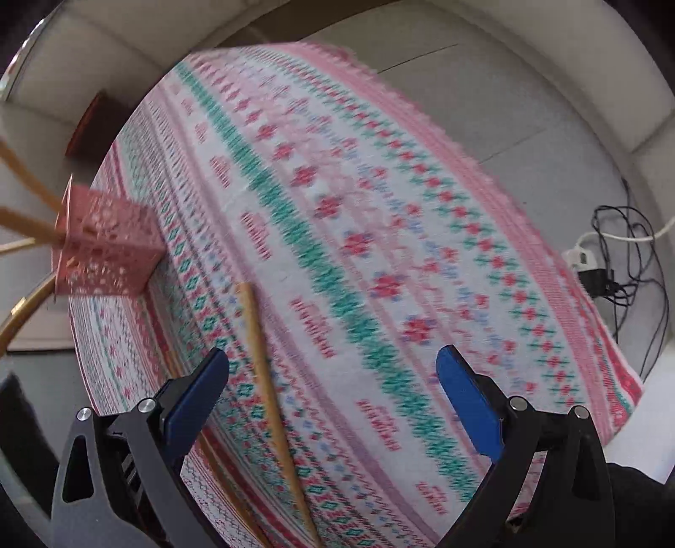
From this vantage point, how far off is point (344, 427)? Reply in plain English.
About 13.7 centimeters from the camera.
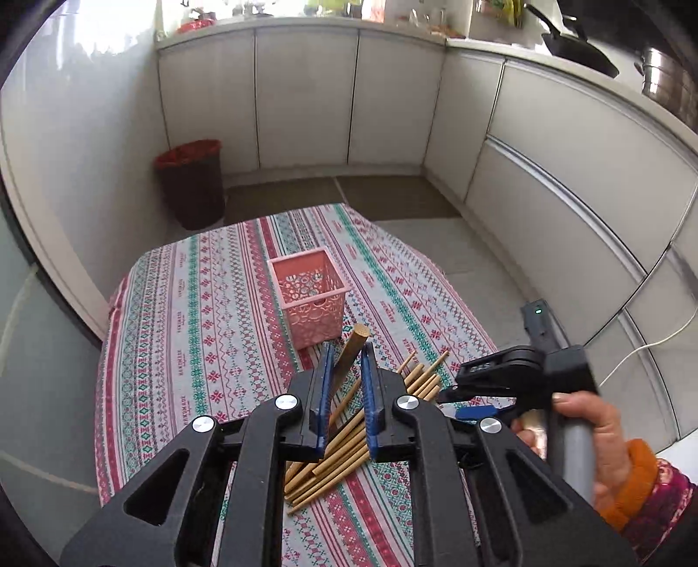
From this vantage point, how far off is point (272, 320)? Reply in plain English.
About 37.5 centimeters from the camera.
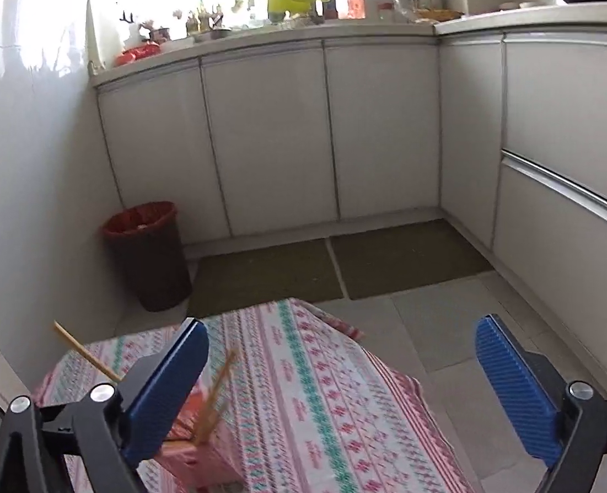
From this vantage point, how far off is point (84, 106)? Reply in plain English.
About 87.8 centimeters from the camera.
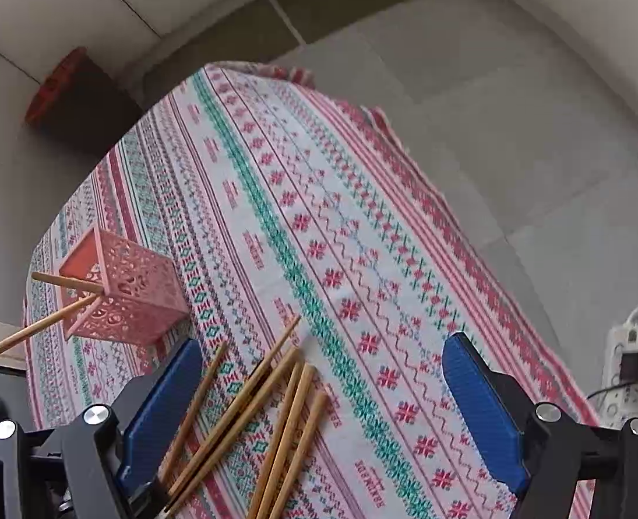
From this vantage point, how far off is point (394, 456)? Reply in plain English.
About 22.4 centimeters from the camera.
